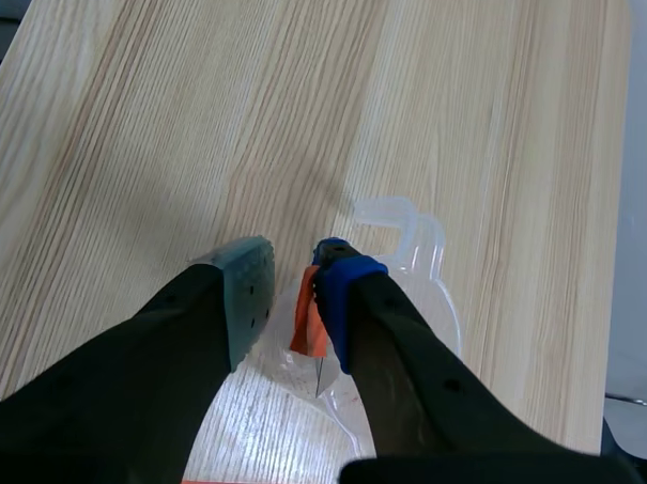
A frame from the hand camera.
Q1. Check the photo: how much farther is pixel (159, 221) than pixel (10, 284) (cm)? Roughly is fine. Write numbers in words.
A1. Four centimetres.

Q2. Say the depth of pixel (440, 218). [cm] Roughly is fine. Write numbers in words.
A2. Thirty-five centimetres.

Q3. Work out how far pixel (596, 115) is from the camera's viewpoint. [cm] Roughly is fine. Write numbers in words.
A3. Fifty centimetres.

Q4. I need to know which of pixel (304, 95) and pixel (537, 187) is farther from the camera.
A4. Pixel (537, 187).

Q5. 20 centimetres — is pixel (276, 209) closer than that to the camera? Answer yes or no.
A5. No.

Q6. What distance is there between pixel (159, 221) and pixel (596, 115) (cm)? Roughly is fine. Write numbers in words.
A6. Fifty-two centimetres.

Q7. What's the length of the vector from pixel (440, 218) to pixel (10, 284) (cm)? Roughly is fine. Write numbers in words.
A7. Twenty-nine centimetres.

